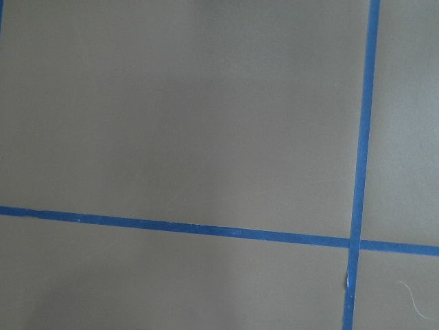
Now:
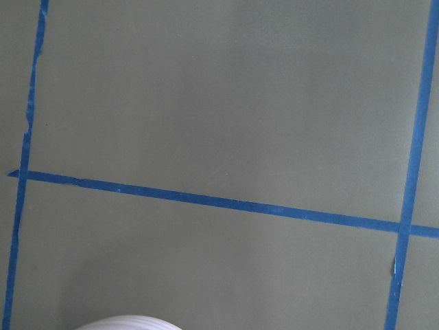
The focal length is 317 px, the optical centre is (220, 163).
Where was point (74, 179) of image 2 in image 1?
[33, 212]
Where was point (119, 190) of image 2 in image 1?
[79, 220]
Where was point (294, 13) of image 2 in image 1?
[243, 43]
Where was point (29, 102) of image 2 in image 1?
out of view
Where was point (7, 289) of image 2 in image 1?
out of view
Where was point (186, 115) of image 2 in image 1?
[143, 143]
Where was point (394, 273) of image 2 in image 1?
[347, 287]
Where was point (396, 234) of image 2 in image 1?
[347, 249]
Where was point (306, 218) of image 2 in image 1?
[263, 238]
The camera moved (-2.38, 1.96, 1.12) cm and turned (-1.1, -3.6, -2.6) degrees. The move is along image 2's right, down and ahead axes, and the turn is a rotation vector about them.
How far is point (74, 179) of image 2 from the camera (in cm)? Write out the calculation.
Same point in image 1: (33, 212)
Lens distortion: small
Corrected for the turn = (33, 212) rotated by (1.1, 3.6, 2.6) degrees = (58, 196)
Parallax in y = 196 - 179 = 17 px
Pixels from centre = 196 - 163 = 33 px
Depth = (focal length * move down - pixels from centre * move ahead) / parallax = (317 * 1.96 - 33 * 1.12) / 17 = (621.32 - 36.96) / 17 = 584.36 / 17 = 34.4 cm
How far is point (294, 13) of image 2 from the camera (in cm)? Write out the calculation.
Same point in image 1: (243, 43)
Lens distortion: small
Corrected for the turn = (243, 43) rotated by (1.1, 3.6, 2.6) degrees = (269, 37)
Parallax in x = 269 - 294 = -25 px
Pixels from centre = 269 - 220 = 49 px
Depth = (focal length * move right - pixels from centre * move ahead) / parallax = (317 * (-2.38) - 49 * 1.12) / (-25) = (-754.46 - 54.88) / (-25) = -809.34 / (-25) = 32.4 cm
